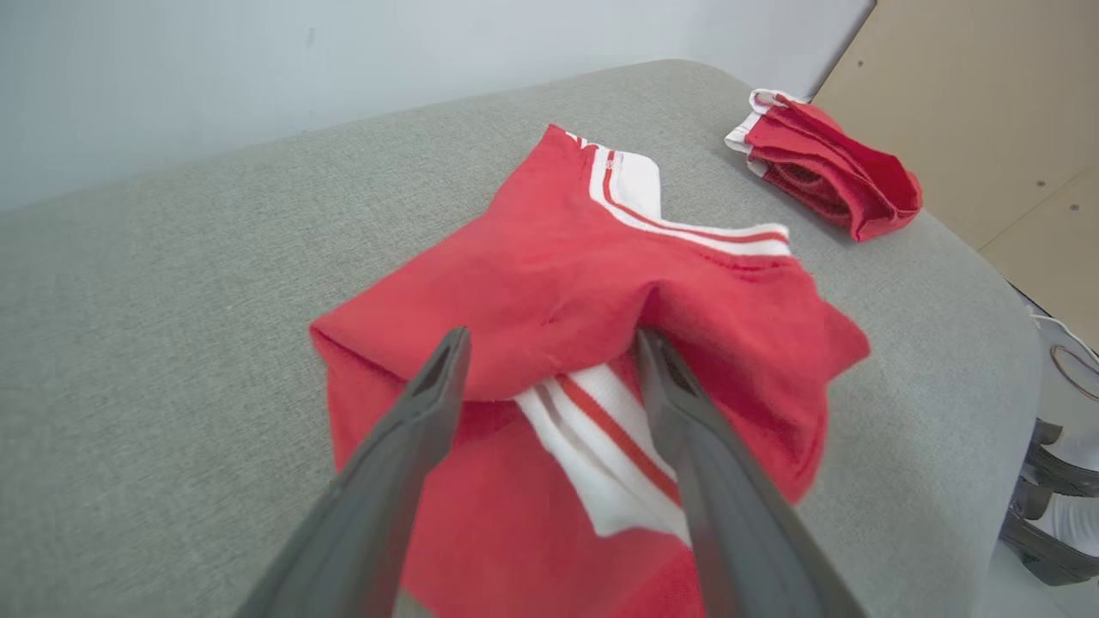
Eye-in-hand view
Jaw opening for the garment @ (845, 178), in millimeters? 56 millimeters
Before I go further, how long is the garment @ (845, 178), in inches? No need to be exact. 5 inches
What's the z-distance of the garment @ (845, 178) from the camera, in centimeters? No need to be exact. 29 centimeters
